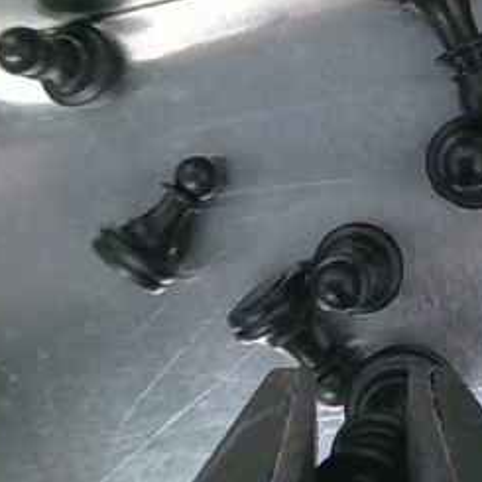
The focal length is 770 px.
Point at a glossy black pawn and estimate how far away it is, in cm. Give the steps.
Position in the image: (73, 60)
Endpoints: (42, 85), (82, 21)
Span in pixels = sqrt((82 - 42)**2 + (85 - 21)**2) = 75 px
Physical span ~ 1.4 cm
Distance = focal length * physical span / span in pixels = 770 * 1.4 / 75 = 14.4 cm
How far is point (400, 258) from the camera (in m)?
0.131
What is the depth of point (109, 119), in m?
0.145
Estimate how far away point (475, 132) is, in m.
0.120
